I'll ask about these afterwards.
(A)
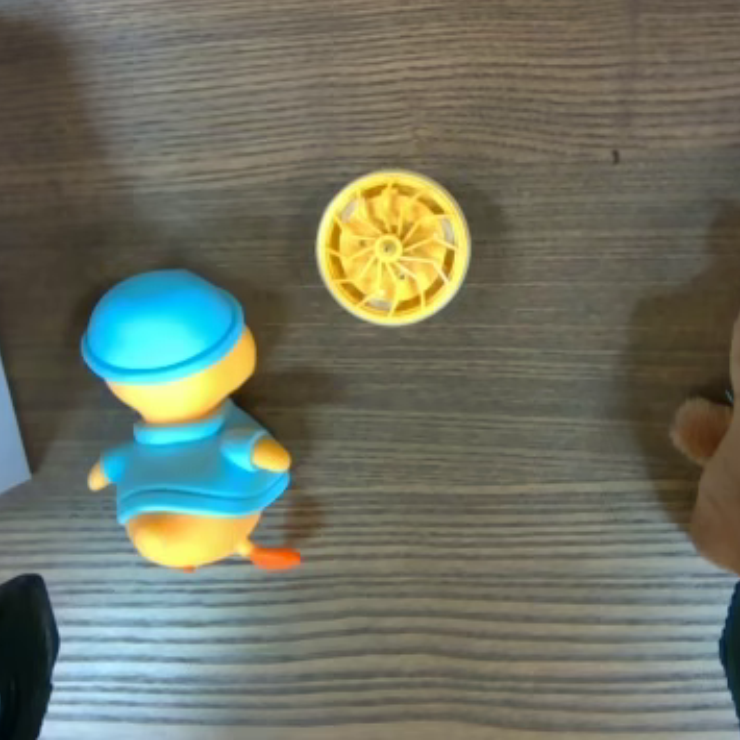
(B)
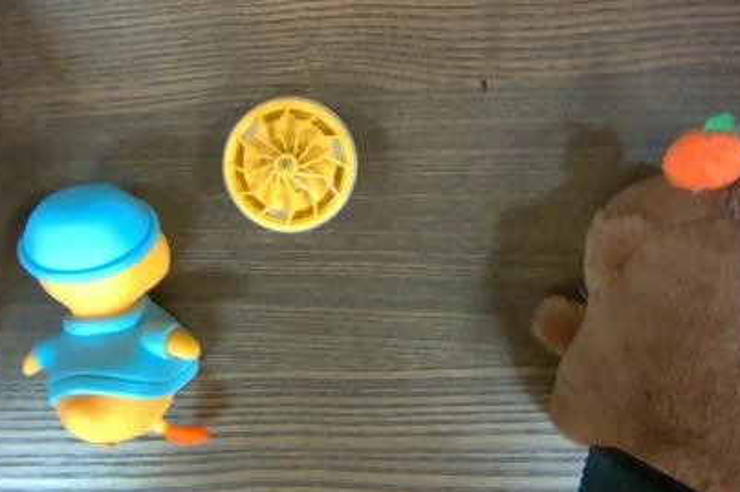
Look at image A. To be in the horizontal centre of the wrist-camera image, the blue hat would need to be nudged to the right.
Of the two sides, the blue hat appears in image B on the left.
